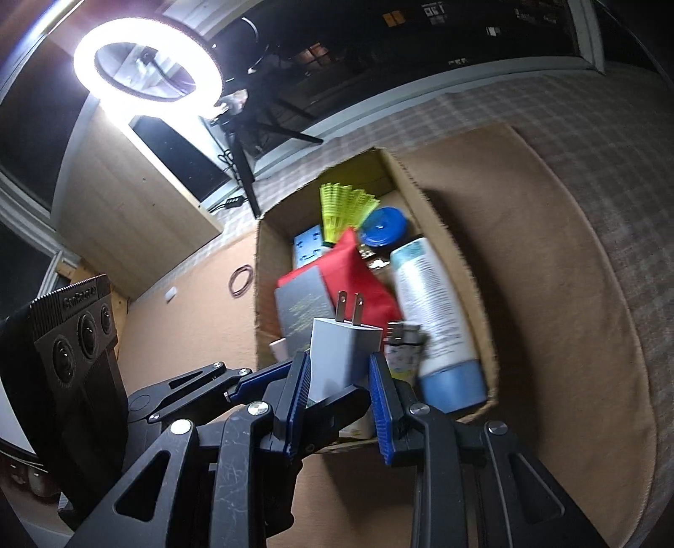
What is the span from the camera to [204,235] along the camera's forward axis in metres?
0.496

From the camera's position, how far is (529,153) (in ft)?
0.683

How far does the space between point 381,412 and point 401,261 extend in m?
0.151

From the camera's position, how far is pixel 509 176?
215 millimetres

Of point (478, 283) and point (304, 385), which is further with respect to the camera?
point (478, 283)

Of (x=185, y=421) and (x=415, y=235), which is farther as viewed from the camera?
(x=415, y=235)

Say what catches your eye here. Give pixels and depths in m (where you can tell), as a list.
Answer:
- tan mat (548, 295): 0.160 m
- charger (346, 350): 0.121 m
- blue lid (383, 228): 0.246 m
- ring light (148, 63)
- box (421, 211)
- white bottle (430, 304): 0.178 m

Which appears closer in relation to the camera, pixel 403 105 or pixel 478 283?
pixel 478 283

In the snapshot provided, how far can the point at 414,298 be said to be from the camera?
18.8 centimetres

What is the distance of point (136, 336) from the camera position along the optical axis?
576 millimetres

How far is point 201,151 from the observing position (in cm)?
40.9

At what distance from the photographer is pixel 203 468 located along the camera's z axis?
0.201 ft

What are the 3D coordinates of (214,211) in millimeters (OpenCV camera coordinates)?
(-303, -200, 565)

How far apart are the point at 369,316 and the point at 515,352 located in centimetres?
11.9

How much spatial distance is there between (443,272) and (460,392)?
90 mm

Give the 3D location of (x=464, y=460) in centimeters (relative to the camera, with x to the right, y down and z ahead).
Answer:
(4.0, 5.3, 6.2)

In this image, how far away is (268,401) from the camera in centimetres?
8.7

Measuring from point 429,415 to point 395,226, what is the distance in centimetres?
19.7
